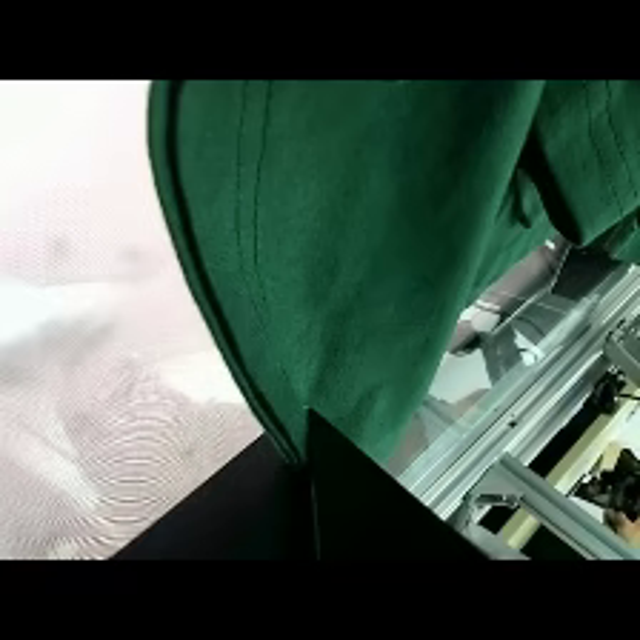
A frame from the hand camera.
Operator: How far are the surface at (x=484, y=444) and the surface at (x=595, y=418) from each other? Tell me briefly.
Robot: ~39 centimeters
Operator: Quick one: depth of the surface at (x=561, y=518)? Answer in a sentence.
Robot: I'd estimate 48 centimeters.
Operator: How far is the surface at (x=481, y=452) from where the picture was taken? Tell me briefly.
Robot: Somewhere near 52 centimeters.
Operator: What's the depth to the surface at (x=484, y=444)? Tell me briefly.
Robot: Around 52 centimeters.
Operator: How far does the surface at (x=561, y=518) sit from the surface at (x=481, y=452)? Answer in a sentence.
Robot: I get 7 centimeters.
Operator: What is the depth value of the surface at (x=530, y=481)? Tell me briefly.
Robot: Looks like 50 centimeters.
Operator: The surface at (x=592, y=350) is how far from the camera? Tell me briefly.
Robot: Looks like 59 centimeters.
